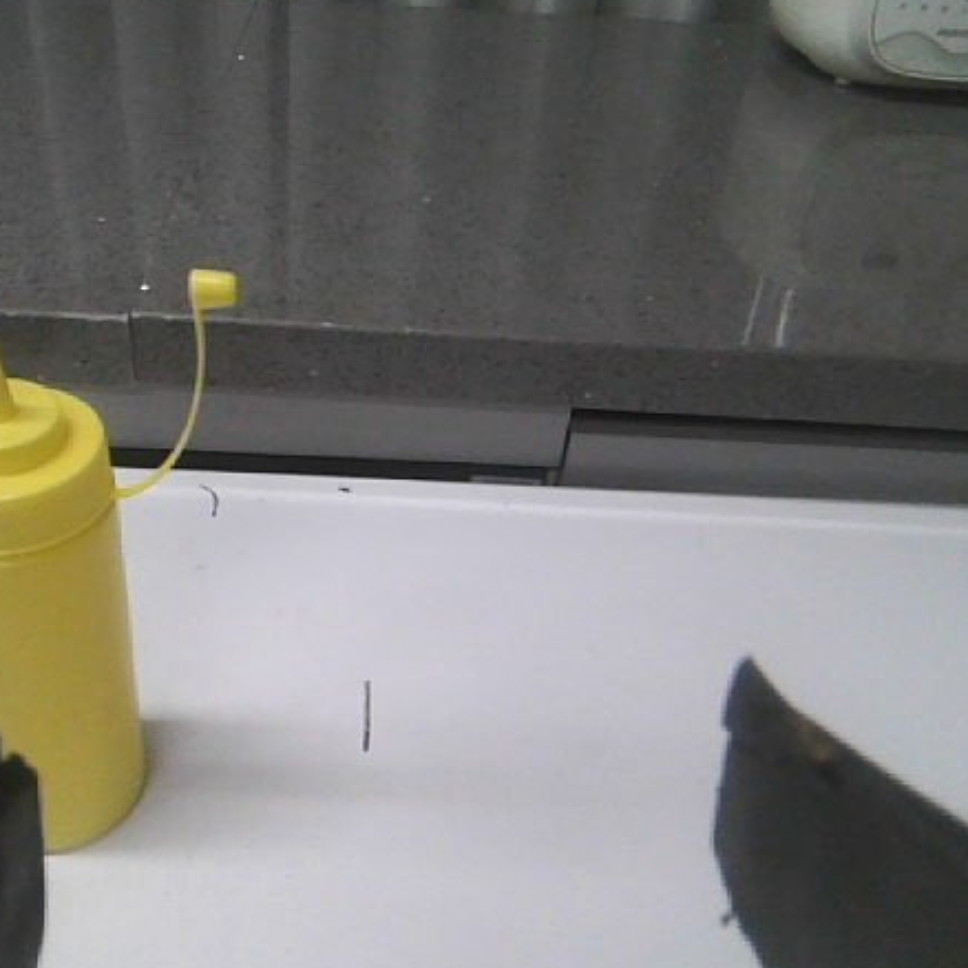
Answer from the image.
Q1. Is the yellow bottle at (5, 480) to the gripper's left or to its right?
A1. left

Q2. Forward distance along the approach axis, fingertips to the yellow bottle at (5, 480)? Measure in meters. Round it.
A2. 0.19

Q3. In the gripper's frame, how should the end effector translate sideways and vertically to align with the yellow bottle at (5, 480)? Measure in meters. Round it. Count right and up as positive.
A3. [-0.10, -0.03]

